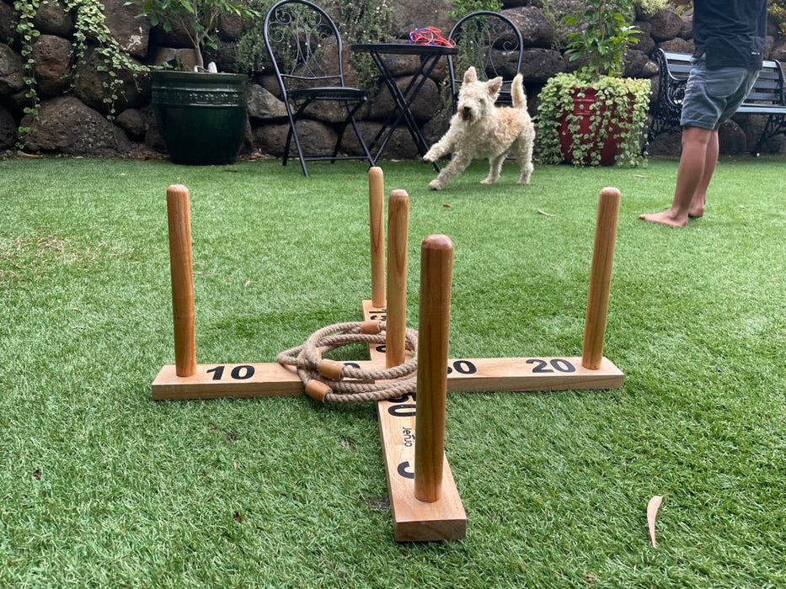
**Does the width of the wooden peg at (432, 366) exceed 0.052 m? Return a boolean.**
false

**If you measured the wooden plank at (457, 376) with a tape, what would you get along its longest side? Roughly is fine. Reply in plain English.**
That's around 0.51 m.

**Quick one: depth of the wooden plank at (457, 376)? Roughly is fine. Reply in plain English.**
It's 0.92 m away.

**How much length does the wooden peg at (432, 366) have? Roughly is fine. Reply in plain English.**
close to 0.23 m

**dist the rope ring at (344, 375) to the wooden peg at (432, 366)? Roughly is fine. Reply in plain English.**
It's about 0.20 m.

